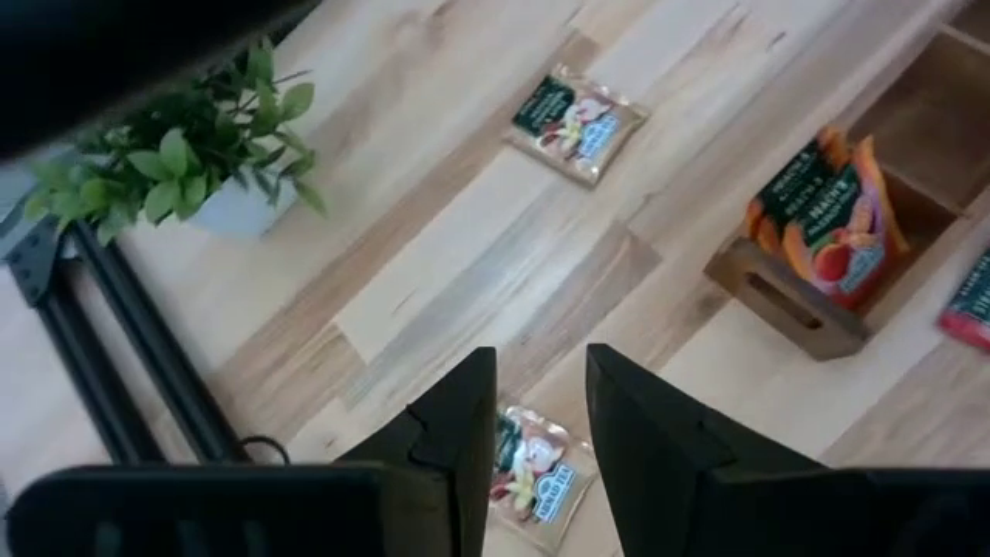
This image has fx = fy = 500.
Question: How far must you still advance to be level with the dark green label near [545, 107]? Reply in plain English.
Answer: The axial distance from the jaws to the dark green label near [545, 107] is 26.5 centimetres.

Question: How far away from the viewer does the packet near [576, 121] sit? Reply in plain English.
Answer: The distance between the camera and the packet near [576, 121] comes out to 33.2 centimetres.

Question: Based on this wrist cam shot, is the packet near [576, 121] left of where the TCP is now?
Answer: no

Question: Which way must you shift to be aligned with the dark green label near [545, 107]: left or right? Reply in plain English.
Answer: In this image, the dark green label near [545, 107] sits on the gripper's right.

